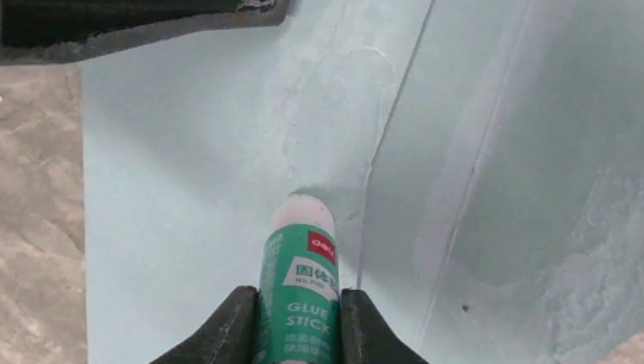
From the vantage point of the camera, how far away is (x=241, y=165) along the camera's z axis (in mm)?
174

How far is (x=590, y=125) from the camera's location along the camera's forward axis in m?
0.156

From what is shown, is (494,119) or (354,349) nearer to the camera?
(354,349)

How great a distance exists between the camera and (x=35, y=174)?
0.185 m

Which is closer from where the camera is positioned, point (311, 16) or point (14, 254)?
point (311, 16)

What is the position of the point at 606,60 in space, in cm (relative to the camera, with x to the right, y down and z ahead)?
(7.0, -2.9, 14.9)

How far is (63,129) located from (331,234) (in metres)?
0.085

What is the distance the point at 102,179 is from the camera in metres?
0.182

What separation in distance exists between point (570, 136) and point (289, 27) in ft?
0.255

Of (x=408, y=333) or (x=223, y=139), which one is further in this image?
(x=408, y=333)

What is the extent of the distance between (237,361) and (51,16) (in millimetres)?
65

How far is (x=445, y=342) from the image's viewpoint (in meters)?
0.191

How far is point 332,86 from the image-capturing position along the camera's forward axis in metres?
0.160

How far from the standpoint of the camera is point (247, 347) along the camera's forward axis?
0.391ft

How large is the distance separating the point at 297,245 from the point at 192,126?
0.162 feet

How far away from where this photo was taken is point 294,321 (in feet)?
0.409

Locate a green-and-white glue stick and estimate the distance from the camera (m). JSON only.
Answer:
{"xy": [300, 310], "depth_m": 0.127}

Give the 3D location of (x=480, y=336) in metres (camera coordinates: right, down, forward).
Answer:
(0.050, 0.049, 0.188)
